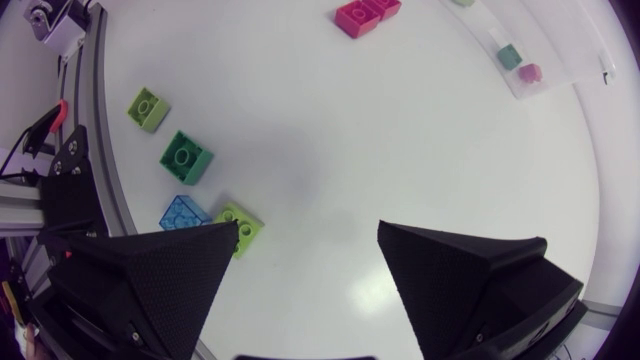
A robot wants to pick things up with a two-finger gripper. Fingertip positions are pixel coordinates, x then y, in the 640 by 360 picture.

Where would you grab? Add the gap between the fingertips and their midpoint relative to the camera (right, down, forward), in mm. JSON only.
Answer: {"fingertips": [[140, 148], [182, 90]], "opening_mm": 69, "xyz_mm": [-141, -46, 176]}

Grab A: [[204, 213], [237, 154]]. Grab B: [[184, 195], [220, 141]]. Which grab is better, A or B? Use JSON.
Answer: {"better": "B", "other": "misses"}

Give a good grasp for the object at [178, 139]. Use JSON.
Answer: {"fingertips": [[171, 191], [214, 128]]}

